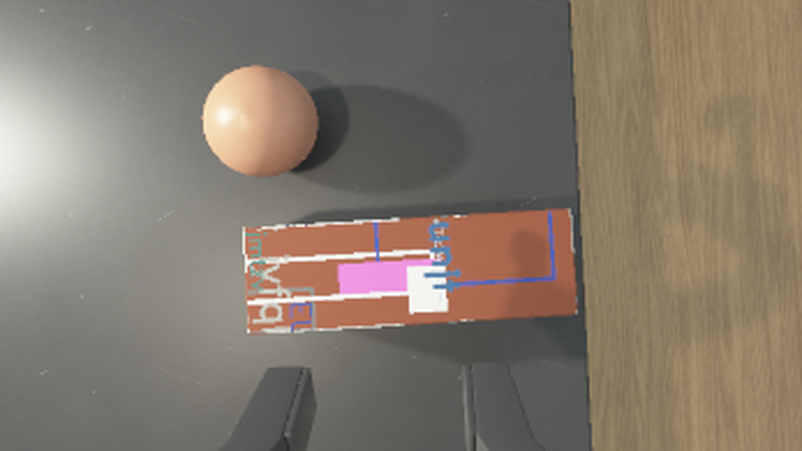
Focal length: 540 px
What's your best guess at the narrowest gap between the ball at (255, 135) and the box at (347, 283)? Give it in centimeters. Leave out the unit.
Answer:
2.7
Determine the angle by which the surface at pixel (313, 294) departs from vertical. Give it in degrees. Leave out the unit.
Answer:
90
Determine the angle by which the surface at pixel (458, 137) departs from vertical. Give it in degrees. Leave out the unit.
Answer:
90
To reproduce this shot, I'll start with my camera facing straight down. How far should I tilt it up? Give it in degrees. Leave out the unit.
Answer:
4
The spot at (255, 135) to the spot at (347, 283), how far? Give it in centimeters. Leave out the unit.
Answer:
8.2
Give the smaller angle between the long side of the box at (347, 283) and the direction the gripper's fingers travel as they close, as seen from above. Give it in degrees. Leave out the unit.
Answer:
2
